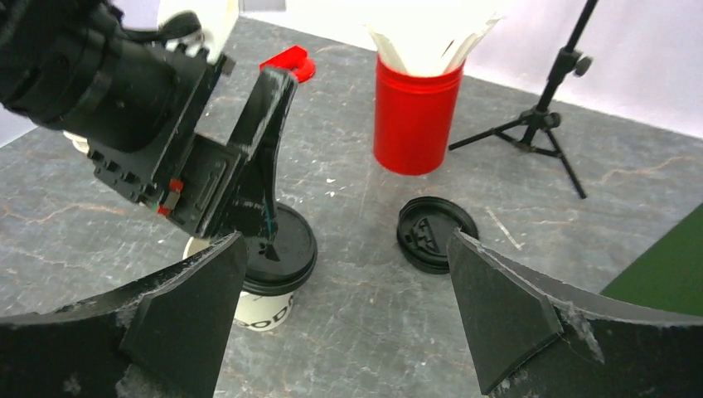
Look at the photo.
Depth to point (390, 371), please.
About 13.2 in.
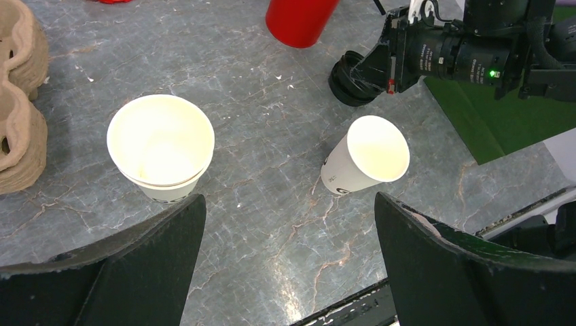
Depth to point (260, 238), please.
About 15.0 in.
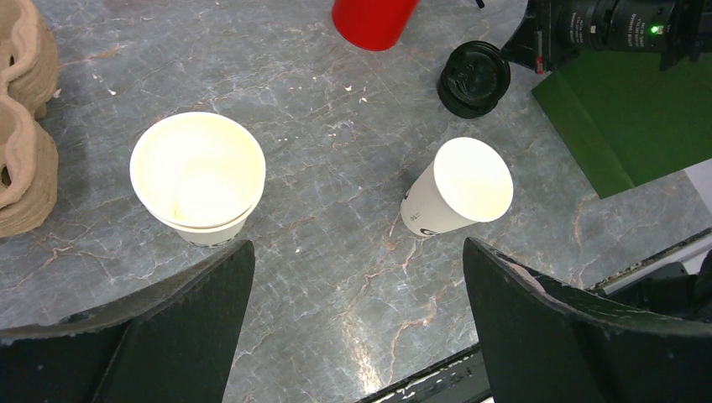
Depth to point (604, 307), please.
About 3.1 in.
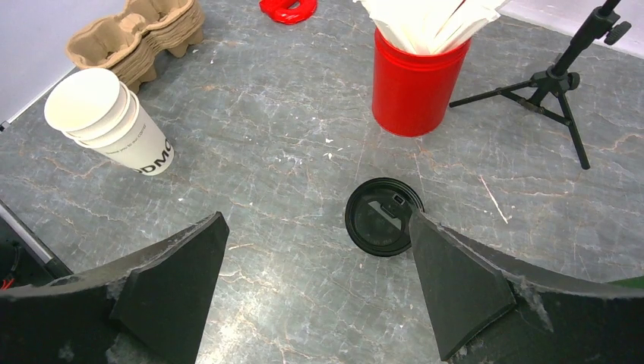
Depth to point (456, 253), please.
About 3.9 in.
